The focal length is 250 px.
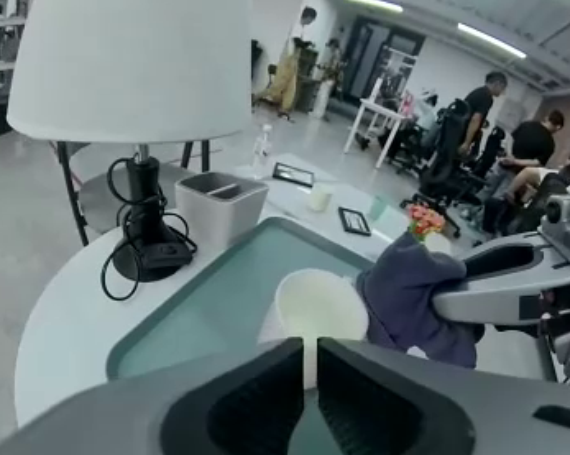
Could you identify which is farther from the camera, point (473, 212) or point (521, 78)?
point (521, 78)

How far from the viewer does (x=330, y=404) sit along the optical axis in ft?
0.32

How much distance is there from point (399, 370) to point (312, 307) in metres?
0.15

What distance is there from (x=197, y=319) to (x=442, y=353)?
24.4 centimetres

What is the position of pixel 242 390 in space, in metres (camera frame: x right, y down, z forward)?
(-0.014, 0.051, 0.070)

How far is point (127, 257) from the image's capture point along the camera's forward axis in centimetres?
28.0

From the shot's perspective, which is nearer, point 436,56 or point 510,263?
point 510,263

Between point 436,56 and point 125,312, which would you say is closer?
point 125,312

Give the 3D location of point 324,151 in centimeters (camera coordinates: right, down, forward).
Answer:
(48.0, -93.7, 295.6)

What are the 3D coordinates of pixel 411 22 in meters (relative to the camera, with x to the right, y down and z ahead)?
(2.331, -3.921, 3.513)

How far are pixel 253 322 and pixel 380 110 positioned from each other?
3.02 metres

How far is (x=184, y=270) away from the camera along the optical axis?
1.001 feet

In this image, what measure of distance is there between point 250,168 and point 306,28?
13.362ft

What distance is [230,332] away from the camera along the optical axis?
26.4cm

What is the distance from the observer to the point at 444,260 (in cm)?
14.4

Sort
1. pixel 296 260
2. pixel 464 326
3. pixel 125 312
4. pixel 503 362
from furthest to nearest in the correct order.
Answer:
pixel 503 362
pixel 296 260
pixel 125 312
pixel 464 326

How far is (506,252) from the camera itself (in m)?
0.16

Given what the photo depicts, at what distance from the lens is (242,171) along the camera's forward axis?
106.4 cm

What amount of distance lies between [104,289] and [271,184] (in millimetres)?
856

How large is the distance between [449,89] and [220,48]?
17.660 feet

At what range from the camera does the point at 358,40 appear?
4.08 meters

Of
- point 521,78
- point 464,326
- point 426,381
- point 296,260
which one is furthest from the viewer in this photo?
point 521,78

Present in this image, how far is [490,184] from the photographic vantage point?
85.08 inches
